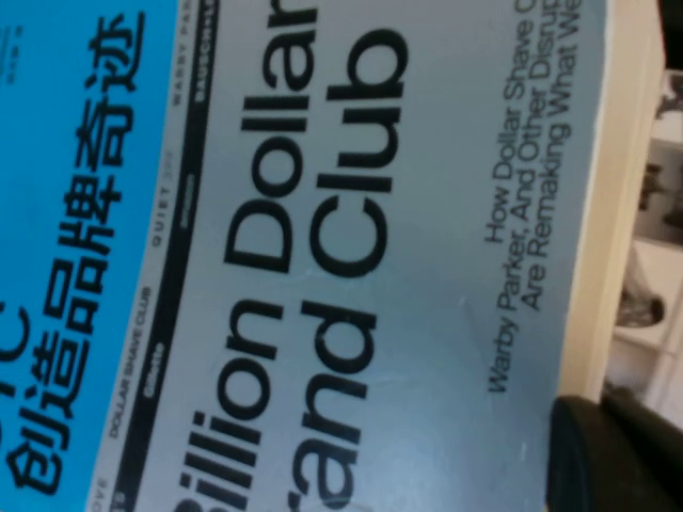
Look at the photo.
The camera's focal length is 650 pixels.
**Question:** Does the surface at (619, 425) sit beyond the 7 inches mark from the camera?
**Answer:** No.

**Question:** Less than 6 inches between the lens and the surface at (562, 480)?
**Answer:** Yes.

**Question:** what's the real distance the surface at (576, 441) to the surface at (619, 425)
(Unit: inches) Digits only.
**Answer:** 0.3

**Question:** What distance is there between the surface at (562, 480) and the surface at (551, 463)? (Unit: inches) Digits only.
**Answer:** 0.4

**Question:** Depth reading at the surface at (576, 441)? (Unit: inches) Digits only.
**Answer:** 3.9

**Question:** Estimate the distance between the camera and the surface at (551, 463). (Unit: inches) Digits only.
**Answer:** 4.6

**Question:** What distance separates the surface at (647, 426) from the camera? (Unit: inches) Digits only.
**Answer:** 4.0

